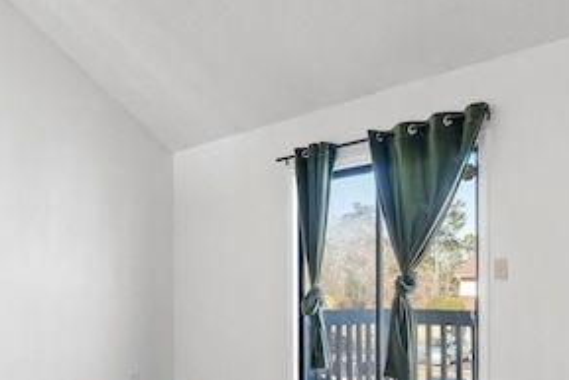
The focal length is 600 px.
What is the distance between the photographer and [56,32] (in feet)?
16.2

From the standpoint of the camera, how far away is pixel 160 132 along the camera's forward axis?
5670mm

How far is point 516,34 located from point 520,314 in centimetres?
153

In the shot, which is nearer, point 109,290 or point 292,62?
point 292,62

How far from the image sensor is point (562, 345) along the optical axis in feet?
10.9

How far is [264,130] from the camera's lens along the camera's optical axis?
5.08 m

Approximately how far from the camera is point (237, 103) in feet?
16.1

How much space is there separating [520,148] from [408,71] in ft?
2.85

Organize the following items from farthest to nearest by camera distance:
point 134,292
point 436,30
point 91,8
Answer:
point 134,292
point 91,8
point 436,30

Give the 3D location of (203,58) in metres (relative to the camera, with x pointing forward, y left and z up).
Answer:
(4.53, 0.61, 0.96)

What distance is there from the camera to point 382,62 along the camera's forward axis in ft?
13.3

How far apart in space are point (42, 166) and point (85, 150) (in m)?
0.44

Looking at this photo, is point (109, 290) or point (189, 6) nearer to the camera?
point (189, 6)

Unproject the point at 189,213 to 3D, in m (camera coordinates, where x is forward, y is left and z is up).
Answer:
(5.65, 0.91, -0.23)

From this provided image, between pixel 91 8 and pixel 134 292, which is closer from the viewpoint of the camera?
pixel 91 8

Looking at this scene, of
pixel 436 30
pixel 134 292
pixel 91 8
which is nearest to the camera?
pixel 436 30

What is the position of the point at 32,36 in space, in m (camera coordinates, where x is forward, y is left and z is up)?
(4.96, 2.11, 1.28)

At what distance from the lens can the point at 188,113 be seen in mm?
5235

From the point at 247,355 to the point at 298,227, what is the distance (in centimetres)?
120

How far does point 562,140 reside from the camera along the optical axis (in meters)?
3.47

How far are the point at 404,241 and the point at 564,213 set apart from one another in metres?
0.92

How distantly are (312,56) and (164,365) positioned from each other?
316cm

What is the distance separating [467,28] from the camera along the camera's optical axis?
3629 millimetres
